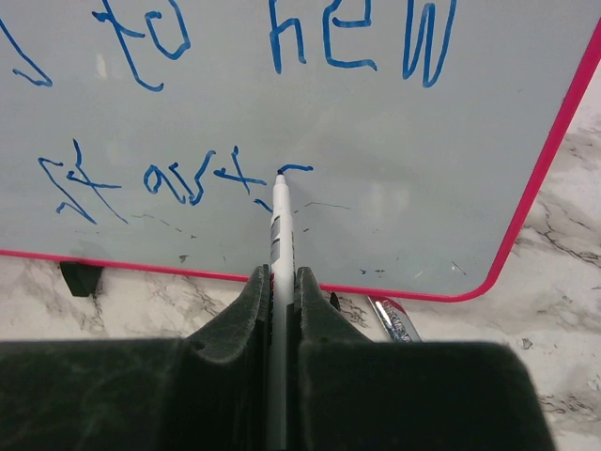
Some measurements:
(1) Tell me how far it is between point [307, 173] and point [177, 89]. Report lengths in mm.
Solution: 71 mm
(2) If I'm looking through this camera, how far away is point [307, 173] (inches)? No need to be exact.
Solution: 7 in
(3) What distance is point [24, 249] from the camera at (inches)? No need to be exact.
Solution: 11 in
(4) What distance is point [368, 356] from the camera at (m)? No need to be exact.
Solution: 0.03 m
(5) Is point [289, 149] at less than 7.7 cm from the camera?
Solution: No
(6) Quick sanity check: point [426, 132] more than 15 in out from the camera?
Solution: No
